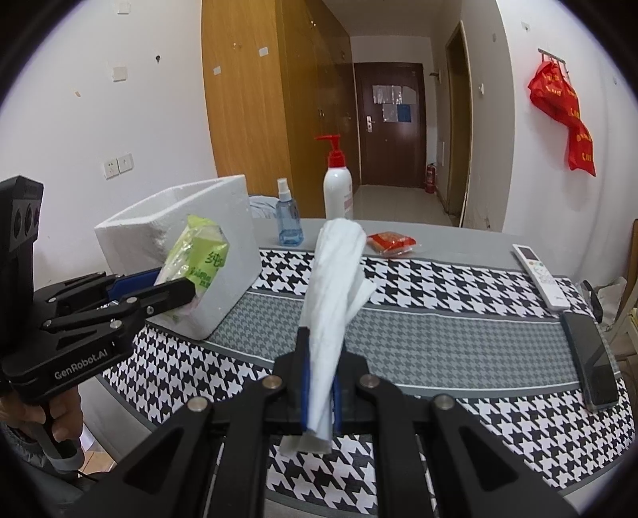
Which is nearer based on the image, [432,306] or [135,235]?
[135,235]

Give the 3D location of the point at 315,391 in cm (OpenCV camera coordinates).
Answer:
(-0.1, 4.3, 8.0)

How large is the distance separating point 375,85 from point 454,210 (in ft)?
7.183

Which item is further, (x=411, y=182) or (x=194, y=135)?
(x=411, y=182)

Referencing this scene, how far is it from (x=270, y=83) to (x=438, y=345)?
1.520 metres

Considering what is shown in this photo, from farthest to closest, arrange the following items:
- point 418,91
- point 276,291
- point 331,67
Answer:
point 418,91, point 331,67, point 276,291

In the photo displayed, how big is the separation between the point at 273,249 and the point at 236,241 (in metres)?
0.148

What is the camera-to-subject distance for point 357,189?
11.453ft

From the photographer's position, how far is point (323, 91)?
5.647ft

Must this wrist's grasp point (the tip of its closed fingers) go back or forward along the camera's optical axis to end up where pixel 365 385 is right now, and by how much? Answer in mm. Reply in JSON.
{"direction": "back", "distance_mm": 53}

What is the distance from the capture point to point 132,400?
0.189 m

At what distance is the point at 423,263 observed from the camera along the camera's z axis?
1.218ft

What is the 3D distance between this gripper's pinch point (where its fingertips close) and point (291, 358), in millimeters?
37

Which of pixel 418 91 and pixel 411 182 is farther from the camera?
pixel 411 182

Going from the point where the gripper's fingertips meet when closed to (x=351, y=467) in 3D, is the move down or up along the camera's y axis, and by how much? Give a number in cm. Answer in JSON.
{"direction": "down", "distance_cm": 11.7}

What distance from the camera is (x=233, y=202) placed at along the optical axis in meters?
0.296

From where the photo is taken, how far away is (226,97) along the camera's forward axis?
1.201 meters

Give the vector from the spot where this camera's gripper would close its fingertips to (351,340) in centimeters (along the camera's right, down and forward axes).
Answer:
(3.5, 4.0, 13.1)

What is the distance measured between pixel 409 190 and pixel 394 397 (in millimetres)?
3793

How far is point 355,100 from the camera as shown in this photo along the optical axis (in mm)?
2995

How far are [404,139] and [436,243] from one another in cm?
348.6

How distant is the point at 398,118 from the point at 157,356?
3.873 m

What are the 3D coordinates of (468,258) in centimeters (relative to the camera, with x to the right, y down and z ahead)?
(26.4, -2.3, 37.5)

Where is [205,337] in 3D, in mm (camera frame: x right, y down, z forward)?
(-140, 82, 272)

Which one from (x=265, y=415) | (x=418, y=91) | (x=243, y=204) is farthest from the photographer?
(x=418, y=91)

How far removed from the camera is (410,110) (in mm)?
2836

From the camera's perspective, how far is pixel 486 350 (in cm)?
21.6
